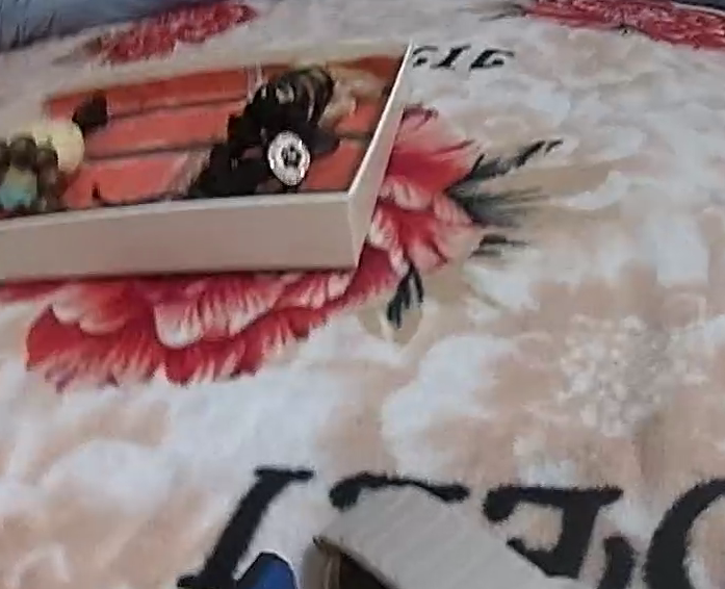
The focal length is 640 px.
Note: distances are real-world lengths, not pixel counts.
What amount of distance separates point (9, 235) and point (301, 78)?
17.6 centimetres

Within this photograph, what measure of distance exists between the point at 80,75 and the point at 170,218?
0.512m

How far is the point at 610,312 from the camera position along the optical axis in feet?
0.742

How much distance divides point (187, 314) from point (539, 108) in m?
0.264

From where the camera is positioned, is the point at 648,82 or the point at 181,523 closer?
the point at 181,523

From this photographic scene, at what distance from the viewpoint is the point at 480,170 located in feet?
1.111

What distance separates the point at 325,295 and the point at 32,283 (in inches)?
6.41

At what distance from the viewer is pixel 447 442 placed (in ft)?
0.620

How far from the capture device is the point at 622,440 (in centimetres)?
17.7

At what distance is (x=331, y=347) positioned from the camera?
0.236 meters

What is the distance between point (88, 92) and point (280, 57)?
0.171m

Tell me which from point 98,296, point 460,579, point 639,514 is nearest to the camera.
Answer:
point 460,579

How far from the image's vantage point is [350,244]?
0.264 meters

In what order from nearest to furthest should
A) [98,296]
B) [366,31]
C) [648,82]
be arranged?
[98,296]
[648,82]
[366,31]

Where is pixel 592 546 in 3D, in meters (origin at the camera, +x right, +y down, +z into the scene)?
(0.058, 0.066, 0.150)

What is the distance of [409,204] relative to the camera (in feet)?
1.034

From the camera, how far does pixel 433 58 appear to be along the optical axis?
0.503m

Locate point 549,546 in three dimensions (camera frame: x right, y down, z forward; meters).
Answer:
(0.047, 0.066, 0.153)

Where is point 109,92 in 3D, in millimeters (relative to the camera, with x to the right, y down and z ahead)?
(-217, -167, 487)

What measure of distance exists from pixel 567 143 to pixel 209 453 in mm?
265

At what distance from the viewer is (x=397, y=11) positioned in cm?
66.8

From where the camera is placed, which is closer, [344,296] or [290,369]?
[290,369]

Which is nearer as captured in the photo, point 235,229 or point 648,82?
point 235,229
